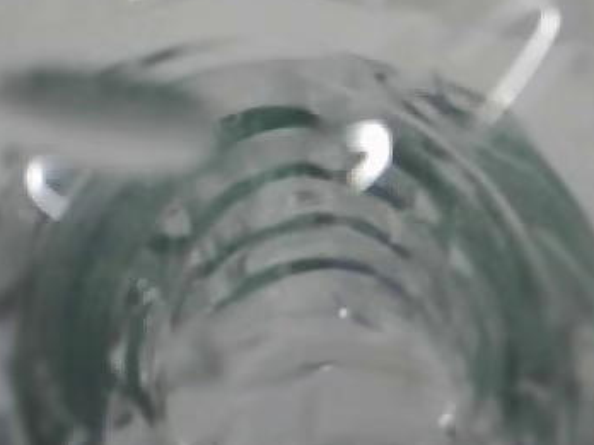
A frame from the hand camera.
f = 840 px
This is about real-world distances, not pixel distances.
**How far is the spot at <388, 57> away from the spot at <579, 127>? Round it.**
4 in

**Can you tell how far the spot at <40, 50> is from the camera? Round it.**
15 in

**Compute the norm of the vector from the spot at <589, 89> to the spot at <40, 50>. Round it.**
10 in

**What's the z-distance of the spot at <135, 28> from the camera? Round it.**
16 in

**Could you work out the distance between the spot at <236, 9> and the spot at <395, 57>? Round it.**
3 in

**More than 9 in between the camera and the spot at <395, 57>?**
Yes

